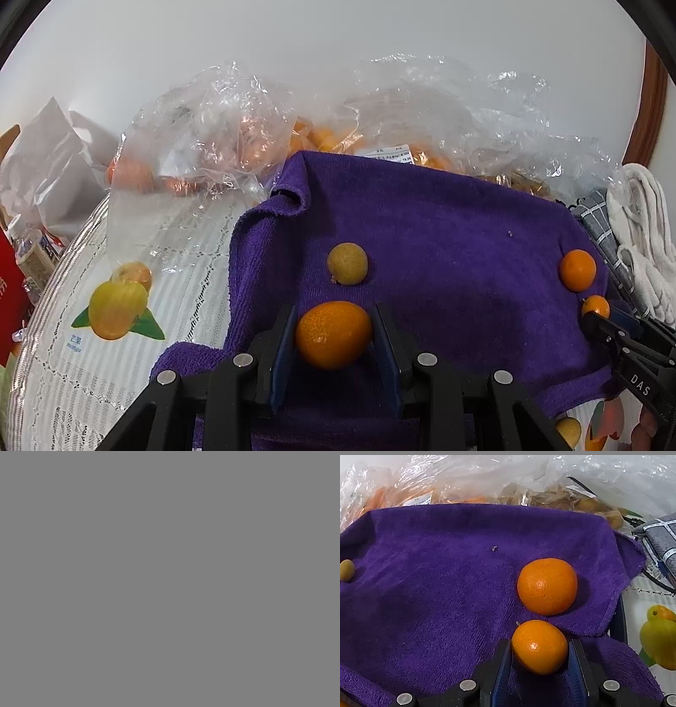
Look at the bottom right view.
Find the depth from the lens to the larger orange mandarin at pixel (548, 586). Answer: 13.6 centimeters.
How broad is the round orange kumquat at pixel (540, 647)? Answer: 3.4 centimeters.
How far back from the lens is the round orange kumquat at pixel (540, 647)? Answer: 10.8 centimeters.
